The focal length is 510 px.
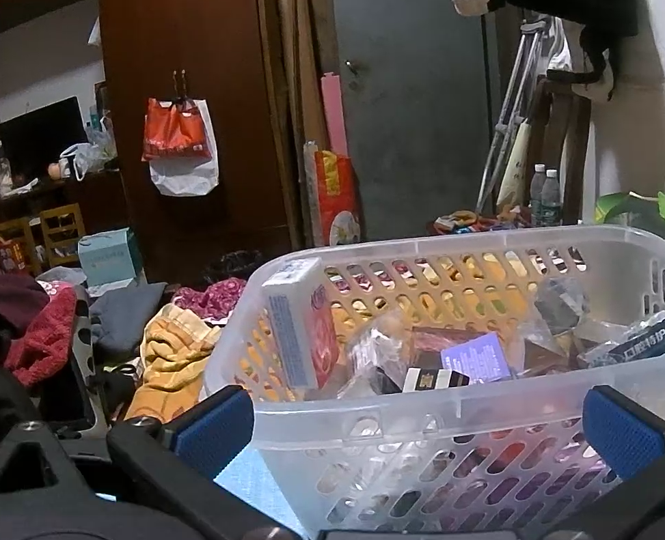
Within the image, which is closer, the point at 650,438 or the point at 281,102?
the point at 650,438

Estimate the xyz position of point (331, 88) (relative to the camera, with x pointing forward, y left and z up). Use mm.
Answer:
(2422, 23, 901)

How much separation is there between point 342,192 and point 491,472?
2.284m

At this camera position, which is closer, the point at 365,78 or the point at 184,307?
the point at 184,307

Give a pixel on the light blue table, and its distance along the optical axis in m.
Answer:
(253, 473), 0.334 m

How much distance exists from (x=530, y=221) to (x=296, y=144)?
127.6 cm

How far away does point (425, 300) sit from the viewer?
0.362 metres

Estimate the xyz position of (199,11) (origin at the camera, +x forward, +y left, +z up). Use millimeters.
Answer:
(1959, 619, 1108)

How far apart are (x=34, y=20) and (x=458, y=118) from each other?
2495 mm

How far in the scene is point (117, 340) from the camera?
1.126 m

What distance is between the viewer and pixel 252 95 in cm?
210.8

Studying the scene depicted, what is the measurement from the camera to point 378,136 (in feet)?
8.058

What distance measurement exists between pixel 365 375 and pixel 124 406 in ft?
2.699

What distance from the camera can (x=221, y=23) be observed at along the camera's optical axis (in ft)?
6.506

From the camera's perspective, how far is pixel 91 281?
87.04 inches

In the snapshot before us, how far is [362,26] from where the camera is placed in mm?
2250

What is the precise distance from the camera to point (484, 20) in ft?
7.369

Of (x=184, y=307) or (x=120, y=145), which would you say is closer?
(x=184, y=307)
